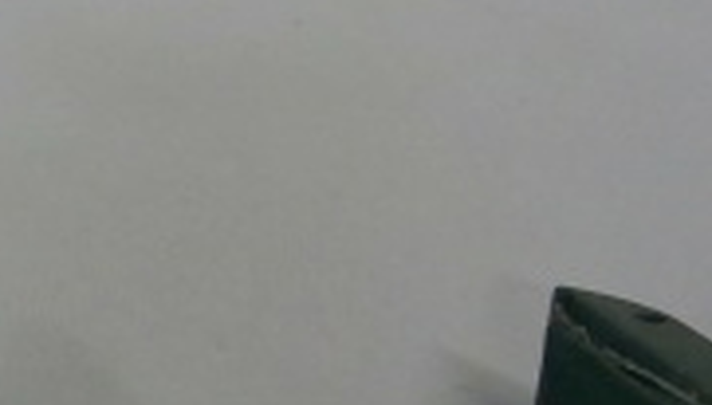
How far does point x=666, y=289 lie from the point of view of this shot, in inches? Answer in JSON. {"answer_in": 6.1}
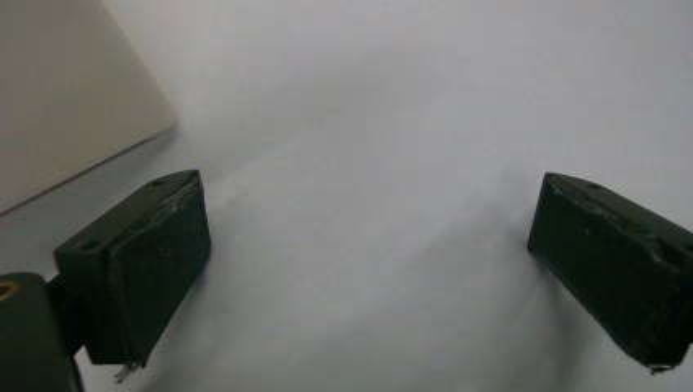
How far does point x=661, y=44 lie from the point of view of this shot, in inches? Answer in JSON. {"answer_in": 5.5}
